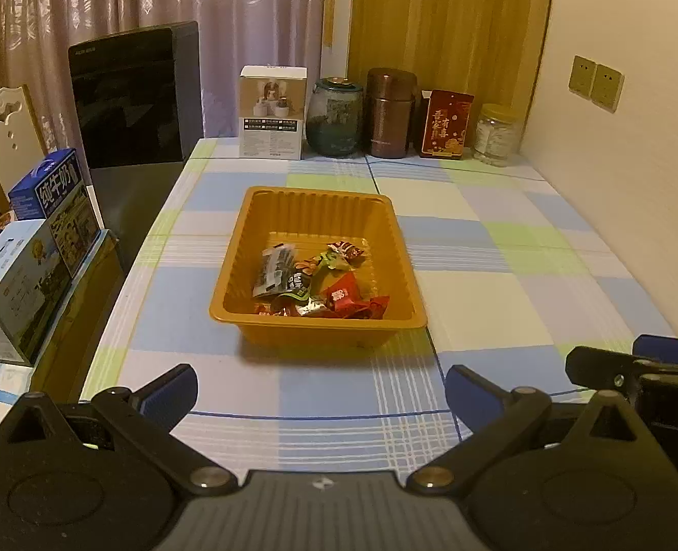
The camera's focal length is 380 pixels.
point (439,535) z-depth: 46 millimetres
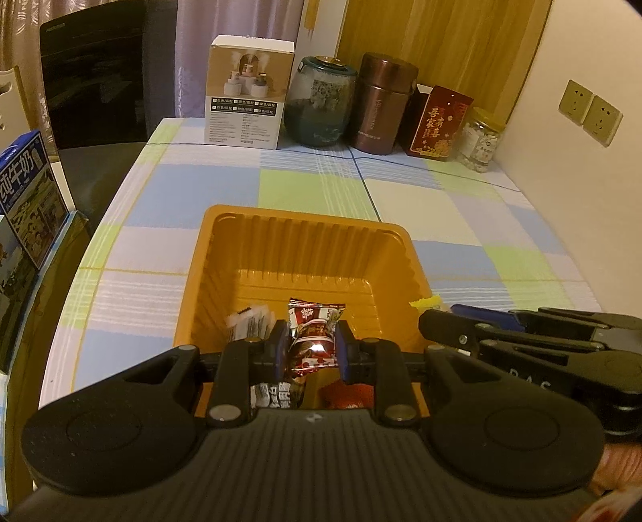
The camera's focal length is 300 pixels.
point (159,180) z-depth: 396 millimetres
